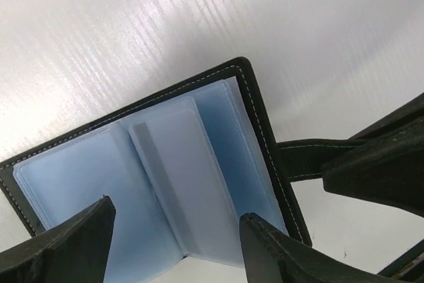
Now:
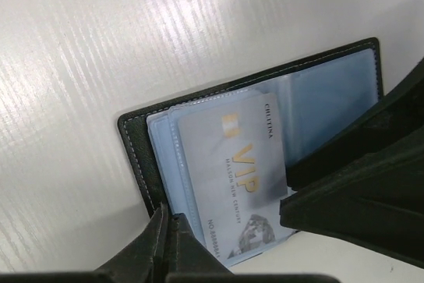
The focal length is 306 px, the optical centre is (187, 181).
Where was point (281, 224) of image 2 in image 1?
moved
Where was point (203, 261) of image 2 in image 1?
on the gripper
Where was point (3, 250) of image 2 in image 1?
out of view
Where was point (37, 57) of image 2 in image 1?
out of view
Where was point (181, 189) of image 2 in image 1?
hidden
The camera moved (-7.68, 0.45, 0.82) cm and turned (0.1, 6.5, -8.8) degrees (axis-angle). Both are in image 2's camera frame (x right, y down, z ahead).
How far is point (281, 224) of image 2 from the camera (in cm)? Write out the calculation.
Same point in image 1: it moved, so can't triangulate
Depth ~ 15.7 cm
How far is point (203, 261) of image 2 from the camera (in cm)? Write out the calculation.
Same point in image 1: it moves with the camera, so can't triangulate
Depth ~ 8.5 cm
